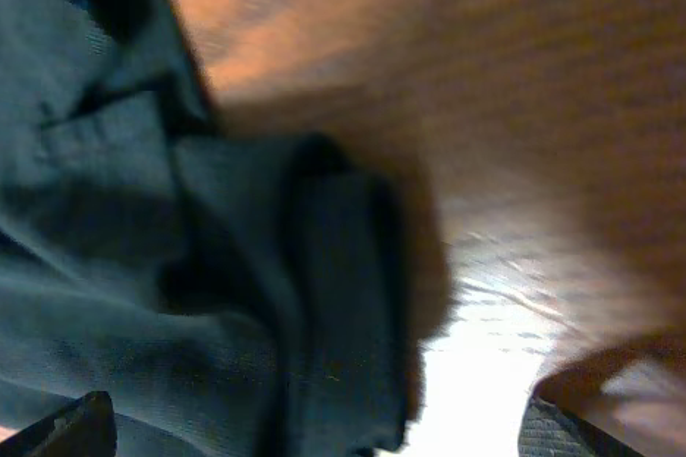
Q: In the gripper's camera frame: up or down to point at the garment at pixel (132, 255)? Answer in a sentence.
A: From the wrist cam's viewpoint, getting the tool on the garment at pixel (132, 255) means going up.
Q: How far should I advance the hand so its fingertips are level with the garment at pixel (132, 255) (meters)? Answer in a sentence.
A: The approach-axis offset between the TCP and the garment at pixel (132, 255) is 0.039 m.
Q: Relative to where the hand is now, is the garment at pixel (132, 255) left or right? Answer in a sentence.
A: To center on the garment at pixel (132, 255), the arm must translate left.
